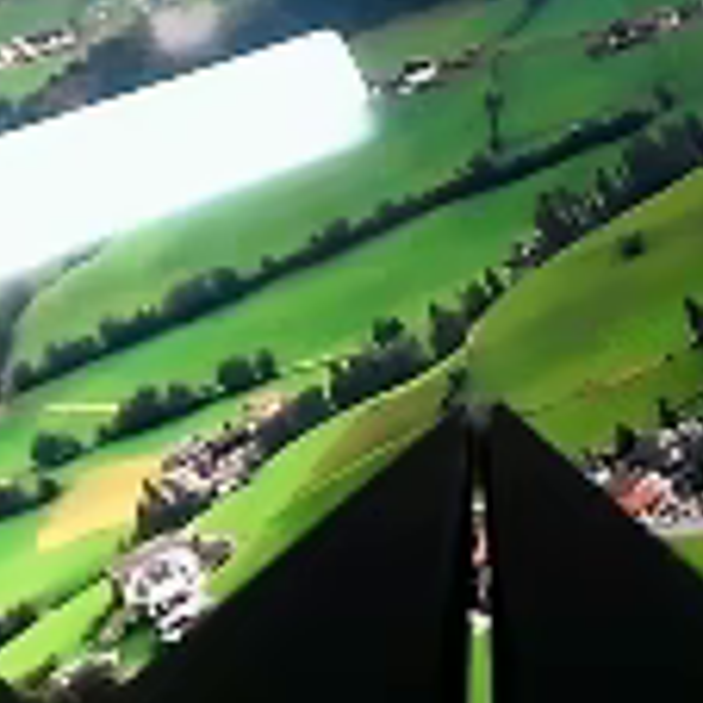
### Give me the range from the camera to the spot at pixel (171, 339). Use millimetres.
600

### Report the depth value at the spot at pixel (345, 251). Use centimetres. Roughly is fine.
63

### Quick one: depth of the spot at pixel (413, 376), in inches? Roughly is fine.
25

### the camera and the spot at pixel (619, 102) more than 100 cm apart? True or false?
False.

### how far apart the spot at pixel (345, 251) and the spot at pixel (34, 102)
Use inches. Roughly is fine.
6

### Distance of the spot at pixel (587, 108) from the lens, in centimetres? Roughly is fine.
69

